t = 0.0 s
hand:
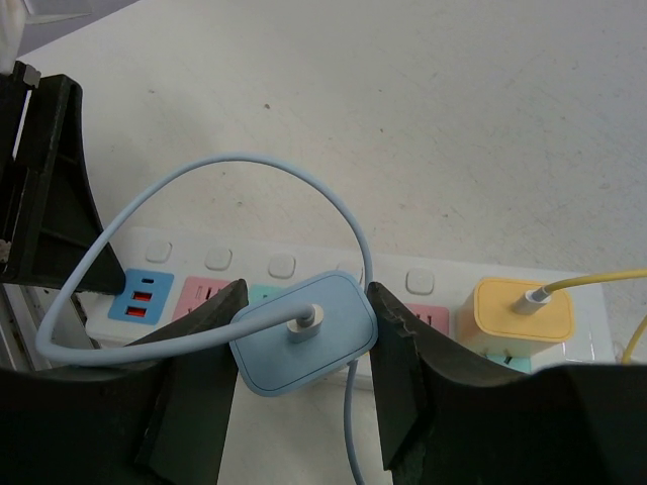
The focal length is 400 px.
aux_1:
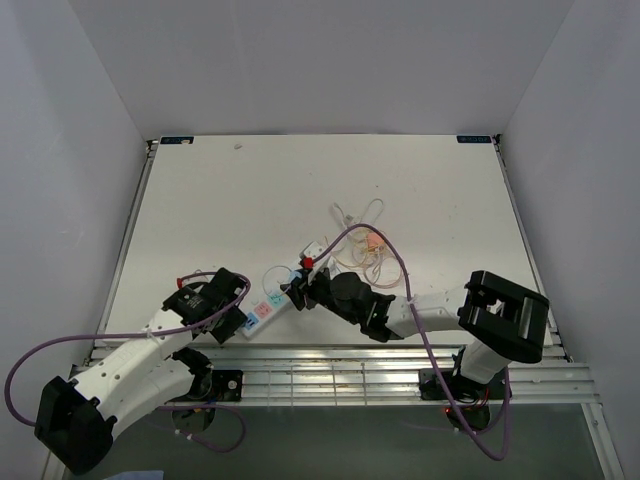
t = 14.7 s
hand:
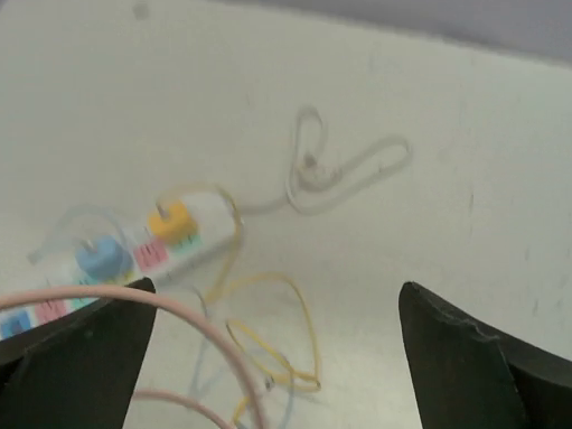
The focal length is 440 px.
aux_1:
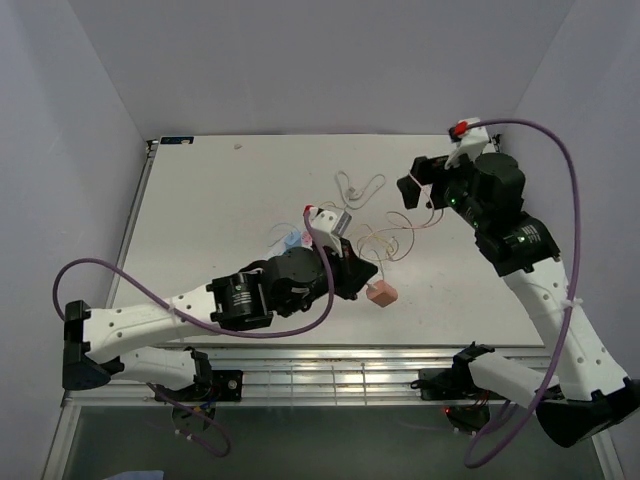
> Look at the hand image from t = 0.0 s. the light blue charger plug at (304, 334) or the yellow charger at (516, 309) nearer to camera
The light blue charger plug.
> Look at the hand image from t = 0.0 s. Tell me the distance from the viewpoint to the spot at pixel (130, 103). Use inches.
Maybe 14.9 inches.
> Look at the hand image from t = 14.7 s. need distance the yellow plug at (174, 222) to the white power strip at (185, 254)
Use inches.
1.6 inches or so.
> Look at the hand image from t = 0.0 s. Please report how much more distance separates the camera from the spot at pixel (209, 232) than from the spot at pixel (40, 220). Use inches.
By about 4.9 inches.
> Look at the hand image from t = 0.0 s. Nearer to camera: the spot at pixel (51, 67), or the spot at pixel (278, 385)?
The spot at pixel (278, 385) is nearer.
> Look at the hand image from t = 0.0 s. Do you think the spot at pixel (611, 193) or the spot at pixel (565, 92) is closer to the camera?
Going with the spot at pixel (611, 193).
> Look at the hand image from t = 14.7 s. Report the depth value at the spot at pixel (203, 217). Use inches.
The spot at pixel (203, 217) sits about 21.3 inches away.
